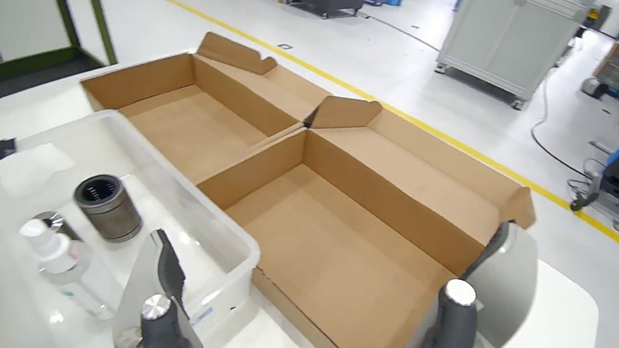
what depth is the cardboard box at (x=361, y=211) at Close to 42.9 cm.
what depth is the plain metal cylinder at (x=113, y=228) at Close to 31.9 cm.
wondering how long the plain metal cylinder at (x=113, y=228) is around 8.4 cm
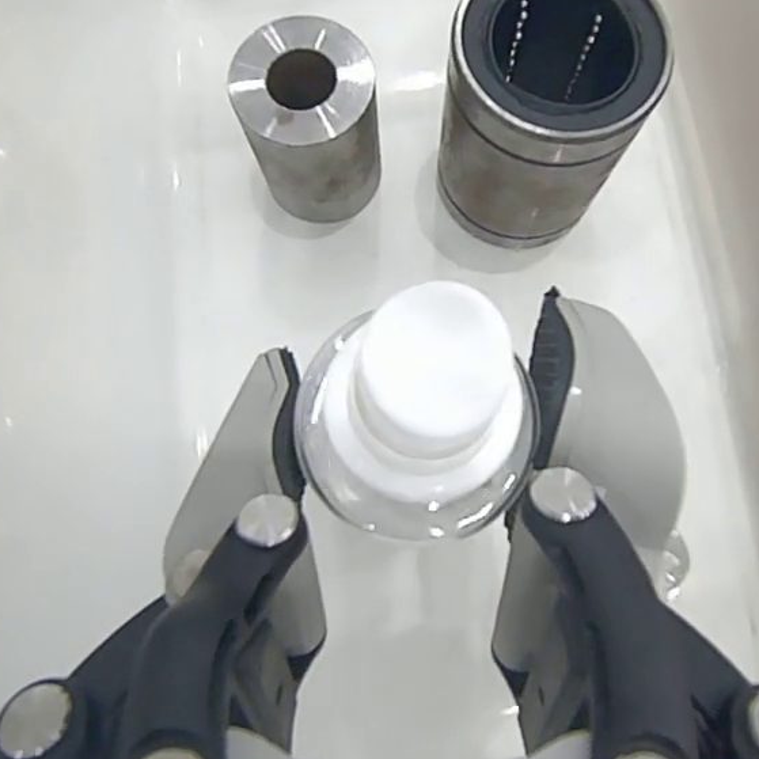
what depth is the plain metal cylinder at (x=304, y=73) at Close to 17.0 cm.
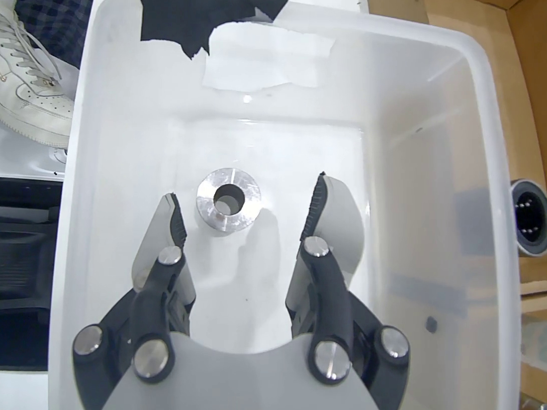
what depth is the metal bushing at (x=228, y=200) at Close to 14.7 cm.
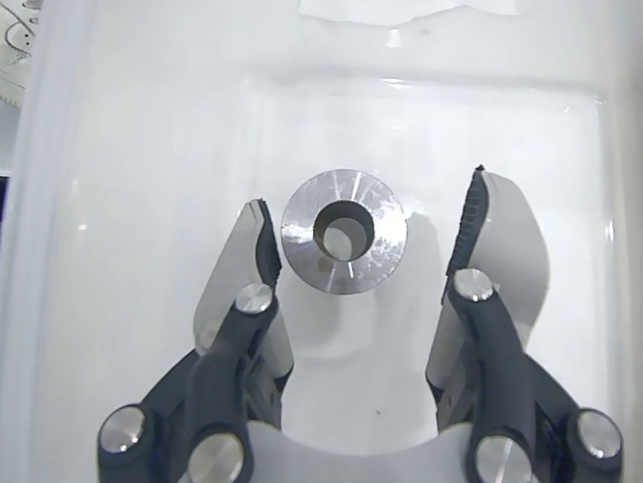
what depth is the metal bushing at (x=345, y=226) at Close to 12.0 cm.
